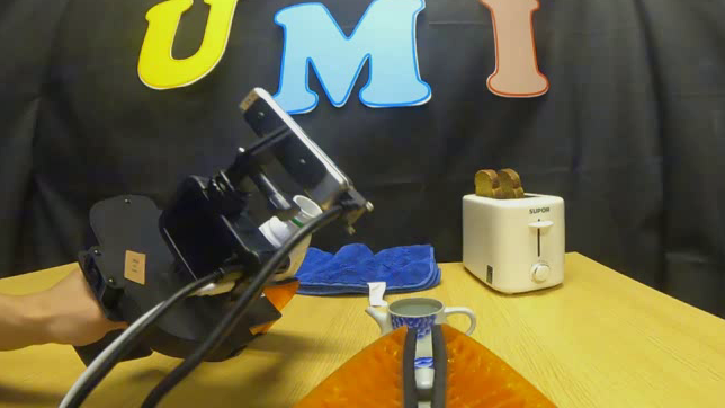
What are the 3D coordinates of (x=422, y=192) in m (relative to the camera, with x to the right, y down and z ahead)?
(0.126, -0.027, 0.740)

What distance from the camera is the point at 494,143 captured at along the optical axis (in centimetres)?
71.3

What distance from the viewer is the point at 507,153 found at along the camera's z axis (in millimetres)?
711

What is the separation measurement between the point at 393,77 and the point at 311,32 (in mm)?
237

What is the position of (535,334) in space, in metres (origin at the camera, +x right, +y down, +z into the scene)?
(0.191, 0.175, 0.351)

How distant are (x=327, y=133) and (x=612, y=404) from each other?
0.713m

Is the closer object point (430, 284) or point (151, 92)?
point (430, 284)

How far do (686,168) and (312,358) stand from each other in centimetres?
70.4

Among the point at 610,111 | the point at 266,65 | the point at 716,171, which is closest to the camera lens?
the point at 716,171

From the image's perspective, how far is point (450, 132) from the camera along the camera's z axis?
0.717 m

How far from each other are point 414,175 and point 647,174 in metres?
0.495

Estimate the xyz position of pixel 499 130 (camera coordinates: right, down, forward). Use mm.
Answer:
(291, -178, 708)

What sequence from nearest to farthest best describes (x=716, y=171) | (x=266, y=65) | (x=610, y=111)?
(x=716, y=171)
(x=610, y=111)
(x=266, y=65)

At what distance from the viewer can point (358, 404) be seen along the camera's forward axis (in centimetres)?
8.9

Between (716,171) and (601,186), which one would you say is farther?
(601,186)

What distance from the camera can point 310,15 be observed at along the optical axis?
73.2 cm

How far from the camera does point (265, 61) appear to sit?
2.458ft

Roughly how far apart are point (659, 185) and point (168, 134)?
1113 mm

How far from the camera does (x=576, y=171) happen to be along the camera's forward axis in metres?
0.683

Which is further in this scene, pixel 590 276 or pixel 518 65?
pixel 518 65

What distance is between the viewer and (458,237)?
29.20 inches

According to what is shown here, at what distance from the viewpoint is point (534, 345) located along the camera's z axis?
1.064ft

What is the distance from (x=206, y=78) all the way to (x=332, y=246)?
0.549 metres
